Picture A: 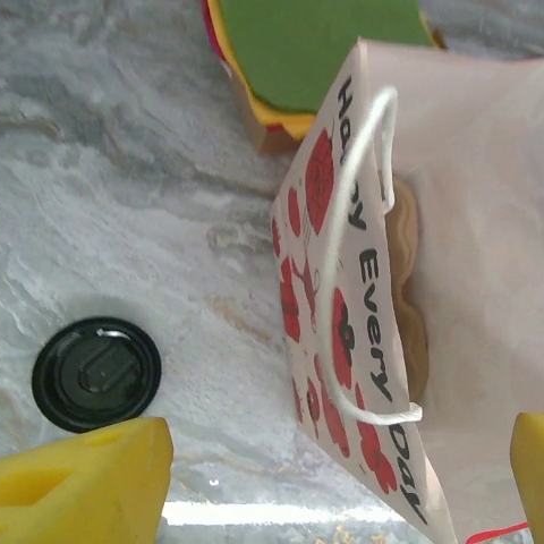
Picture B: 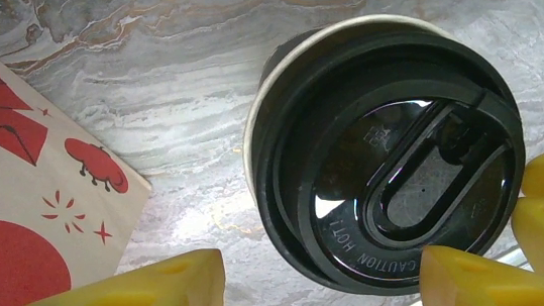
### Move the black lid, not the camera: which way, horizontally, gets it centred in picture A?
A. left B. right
B. right

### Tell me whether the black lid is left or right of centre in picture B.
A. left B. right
B. right

